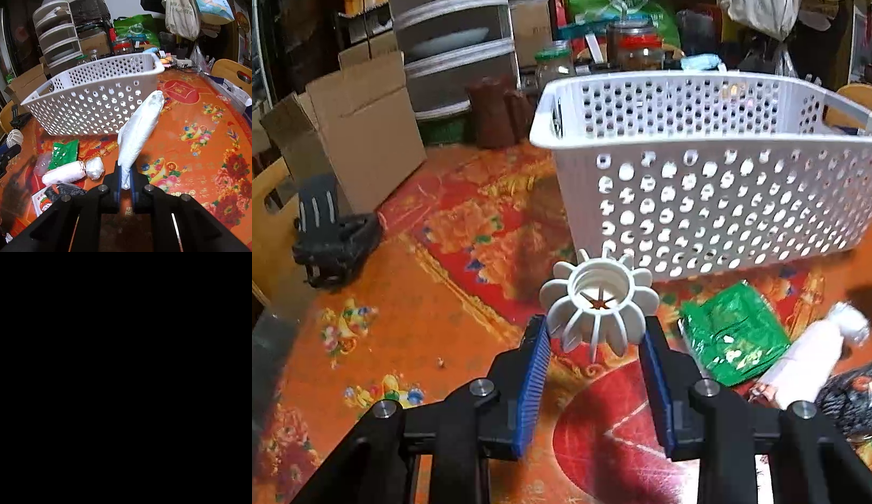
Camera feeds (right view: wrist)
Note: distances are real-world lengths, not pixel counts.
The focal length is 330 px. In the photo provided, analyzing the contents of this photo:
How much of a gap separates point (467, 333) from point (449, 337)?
15 millimetres

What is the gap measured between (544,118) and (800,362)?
8.39 inches

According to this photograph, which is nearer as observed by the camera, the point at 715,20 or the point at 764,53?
the point at 764,53

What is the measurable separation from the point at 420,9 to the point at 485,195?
37.9 centimetres

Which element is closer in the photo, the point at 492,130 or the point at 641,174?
the point at 641,174

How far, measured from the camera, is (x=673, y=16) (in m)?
0.905

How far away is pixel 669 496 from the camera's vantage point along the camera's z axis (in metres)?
0.128

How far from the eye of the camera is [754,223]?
186mm

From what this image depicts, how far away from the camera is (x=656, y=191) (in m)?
0.173

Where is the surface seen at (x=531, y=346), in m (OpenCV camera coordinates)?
(-0.010, 0.030, 0.102)

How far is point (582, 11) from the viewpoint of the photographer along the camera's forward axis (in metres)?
0.899

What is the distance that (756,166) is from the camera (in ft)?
0.513

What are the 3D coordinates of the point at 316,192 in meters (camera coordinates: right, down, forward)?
(-0.270, -0.060, 0.282)

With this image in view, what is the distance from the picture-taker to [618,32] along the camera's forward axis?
546mm

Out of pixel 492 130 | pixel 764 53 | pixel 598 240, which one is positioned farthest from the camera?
pixel 764 53

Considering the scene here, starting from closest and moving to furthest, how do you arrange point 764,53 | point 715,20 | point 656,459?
1. point 656,459
2. point 764,53
3. point 715,20

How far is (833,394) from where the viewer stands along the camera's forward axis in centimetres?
11.4

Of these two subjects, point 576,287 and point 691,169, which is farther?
point 691,169

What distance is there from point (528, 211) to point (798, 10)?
0.923m

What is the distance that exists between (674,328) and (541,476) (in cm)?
13.0

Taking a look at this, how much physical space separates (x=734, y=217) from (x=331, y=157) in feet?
1.383

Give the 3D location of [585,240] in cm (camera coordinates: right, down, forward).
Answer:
(1.4, -0.7, 20.8)

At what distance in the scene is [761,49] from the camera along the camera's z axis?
0.755m
